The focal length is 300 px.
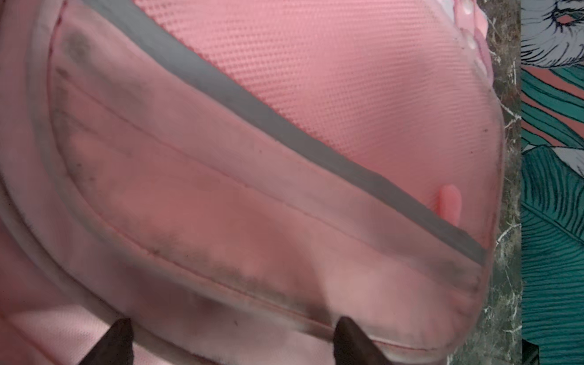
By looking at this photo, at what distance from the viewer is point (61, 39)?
0.065 m

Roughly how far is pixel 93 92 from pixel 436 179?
0.161 metres

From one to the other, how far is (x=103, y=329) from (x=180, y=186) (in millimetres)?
60

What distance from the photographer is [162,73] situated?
8.0 centimetres

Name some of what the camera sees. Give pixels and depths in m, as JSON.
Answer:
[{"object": "student bag", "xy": [274, 67], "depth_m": 0.102}]

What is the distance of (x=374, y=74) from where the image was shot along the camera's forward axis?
0.139m

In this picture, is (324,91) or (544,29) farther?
(544,29)

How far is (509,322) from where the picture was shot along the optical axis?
23.31 inches

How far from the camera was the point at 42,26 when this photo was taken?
2.48 inches

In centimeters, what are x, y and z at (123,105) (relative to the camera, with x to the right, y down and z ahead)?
(-4.8, -2.0, 7.6)

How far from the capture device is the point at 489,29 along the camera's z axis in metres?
0.514

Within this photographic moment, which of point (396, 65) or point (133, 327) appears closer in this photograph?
point (133, 327)

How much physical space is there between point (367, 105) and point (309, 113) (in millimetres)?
34

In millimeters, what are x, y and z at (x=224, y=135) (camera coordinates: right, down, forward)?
(-22, -14, 92)

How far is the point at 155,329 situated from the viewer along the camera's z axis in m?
0.088

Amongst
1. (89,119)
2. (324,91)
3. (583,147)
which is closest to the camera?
(89,119)

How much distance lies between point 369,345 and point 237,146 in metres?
0.063

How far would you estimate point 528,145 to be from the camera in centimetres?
68.5
